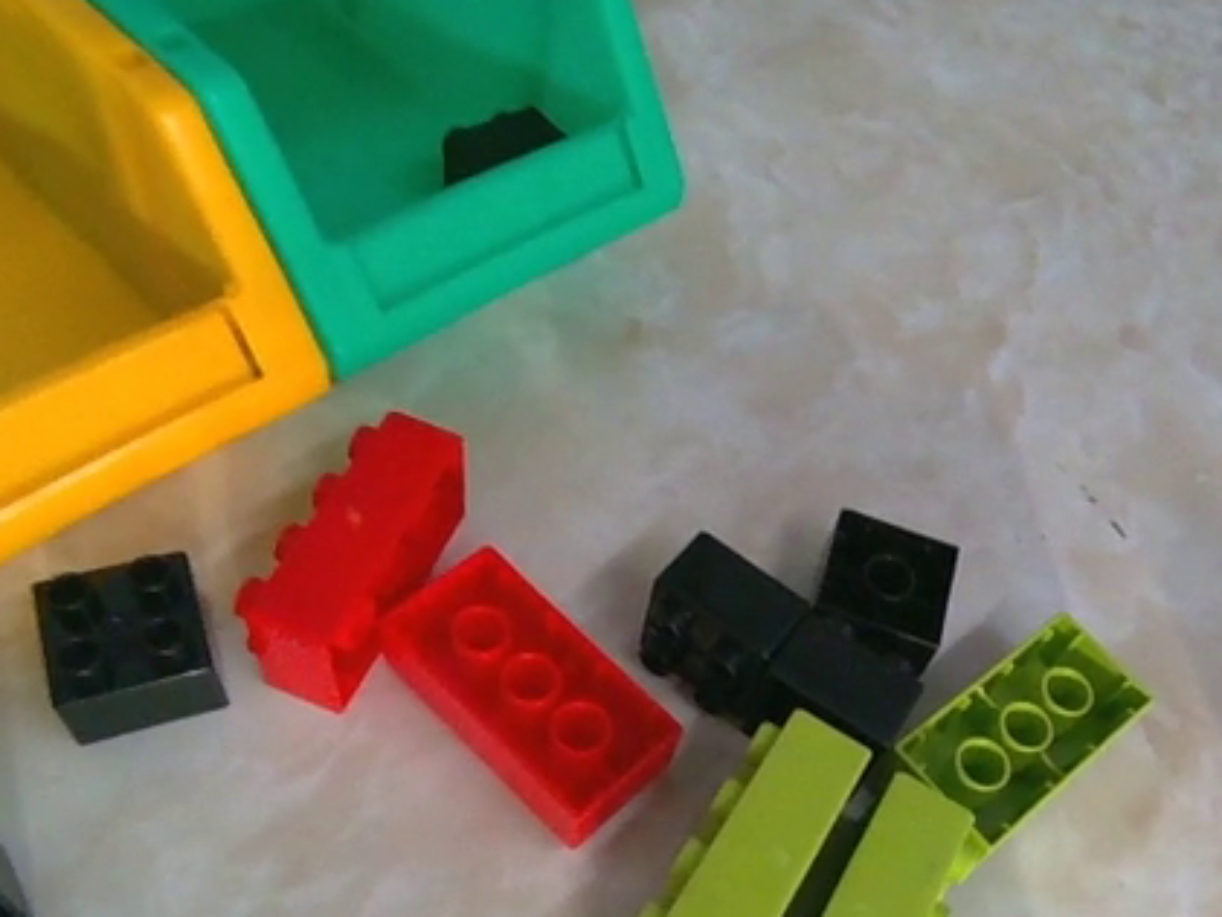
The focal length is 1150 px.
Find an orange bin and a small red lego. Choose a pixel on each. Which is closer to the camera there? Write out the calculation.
Orange bin: at (76, 314), depth ≈ 29.8 cm
Small red lego: at (387, 512), depth ≈ 25.5 cm
Depths: 25.5 < 29.8
Closer: small red lego
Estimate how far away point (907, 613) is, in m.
0.278
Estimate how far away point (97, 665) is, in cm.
23.2
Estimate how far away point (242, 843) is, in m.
0.242
